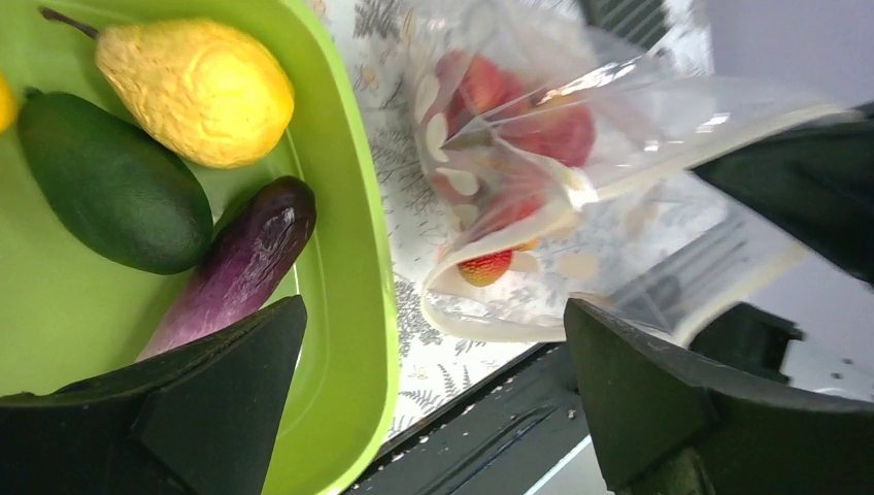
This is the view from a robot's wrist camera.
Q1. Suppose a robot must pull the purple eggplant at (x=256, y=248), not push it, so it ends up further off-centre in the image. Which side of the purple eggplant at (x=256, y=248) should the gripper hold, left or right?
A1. left

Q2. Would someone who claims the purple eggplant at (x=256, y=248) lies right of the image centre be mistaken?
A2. yes

